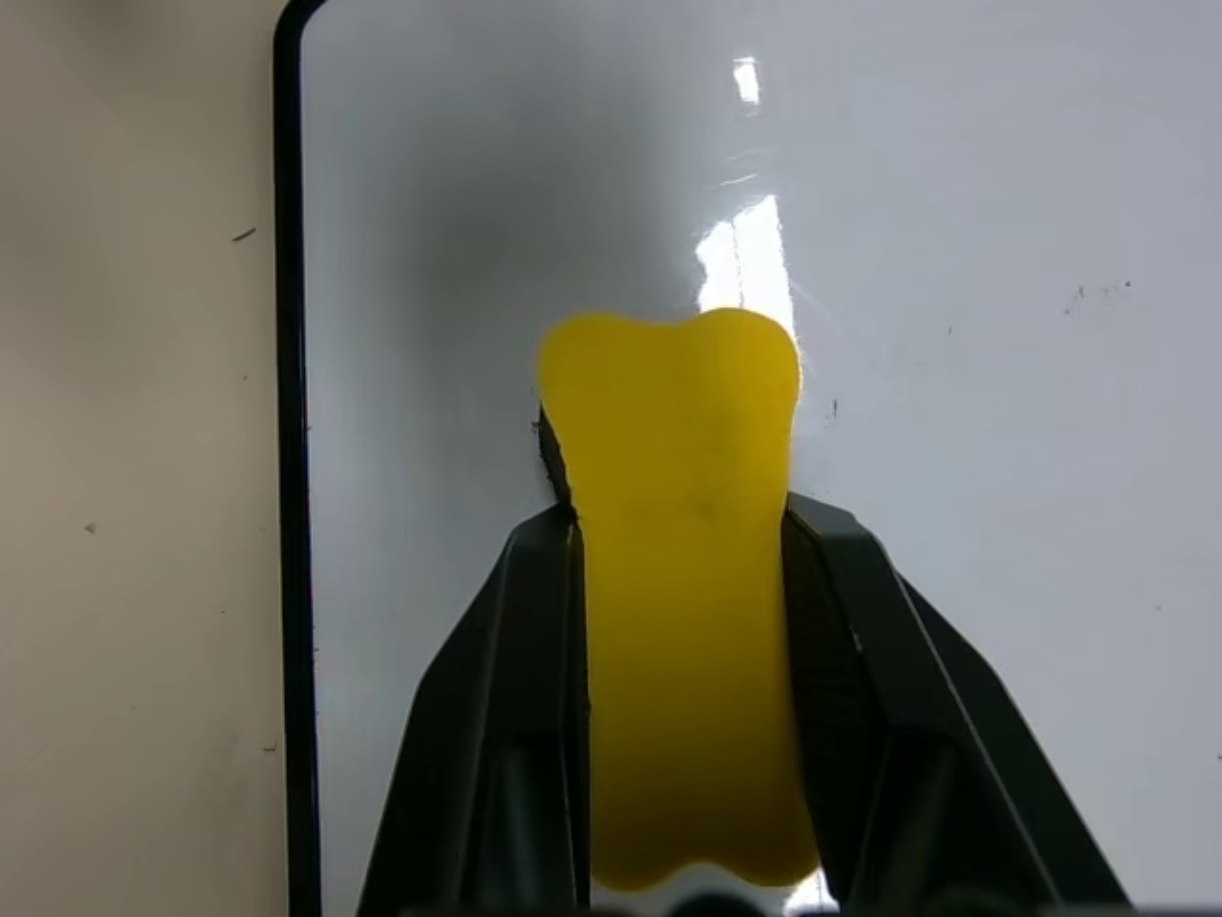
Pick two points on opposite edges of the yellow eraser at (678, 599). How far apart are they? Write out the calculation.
Physical size ≈ 6.0 cm
Edge pixels: (667, 324), (689, 864)
Size in pixels = √((689 − 667)² + (864 − 324)²) = 540 px
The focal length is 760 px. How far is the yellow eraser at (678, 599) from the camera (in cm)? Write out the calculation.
Distance = focal length × physical size / size in pixels = 760 × 6.0 / 540 = 8.4 cm
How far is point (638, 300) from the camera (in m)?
0.117
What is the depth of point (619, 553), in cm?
8.5
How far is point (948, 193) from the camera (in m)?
0.117
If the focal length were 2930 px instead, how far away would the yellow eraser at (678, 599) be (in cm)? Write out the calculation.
Distance = focal length × physical size / size in pixels = 2930 × 6.0 / 540 = 32.6 cm
